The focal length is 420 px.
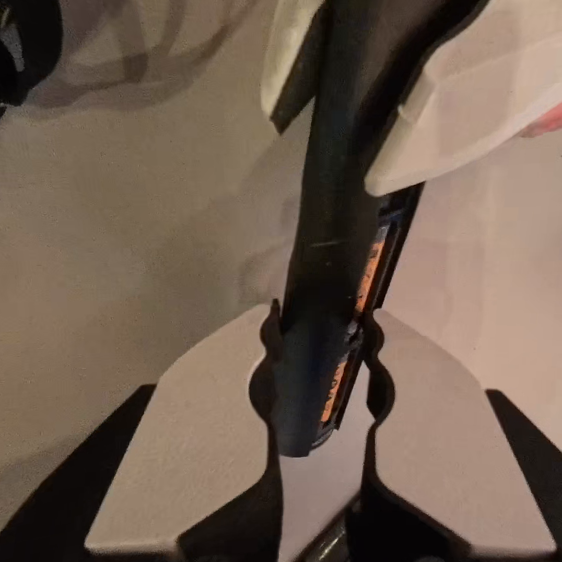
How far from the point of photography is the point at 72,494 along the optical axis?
0.07m

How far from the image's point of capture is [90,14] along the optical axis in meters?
0.20

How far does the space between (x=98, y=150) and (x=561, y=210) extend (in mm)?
263

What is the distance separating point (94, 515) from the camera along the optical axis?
0.06 meters

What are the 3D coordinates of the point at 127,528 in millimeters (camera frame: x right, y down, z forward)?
(-23, 38, 62)

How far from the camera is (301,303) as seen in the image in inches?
4.78

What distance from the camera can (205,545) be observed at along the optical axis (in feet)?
0.20

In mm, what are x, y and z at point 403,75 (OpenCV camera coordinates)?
(25, -40, 90)

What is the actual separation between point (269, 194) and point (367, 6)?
126mm

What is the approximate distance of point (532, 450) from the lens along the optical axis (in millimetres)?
70

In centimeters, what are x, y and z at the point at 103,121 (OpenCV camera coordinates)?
(-7.2, -6.3, 19.6)

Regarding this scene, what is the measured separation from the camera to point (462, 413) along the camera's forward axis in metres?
0.08

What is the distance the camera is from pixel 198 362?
0.10 meters

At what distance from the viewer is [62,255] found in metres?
0.18
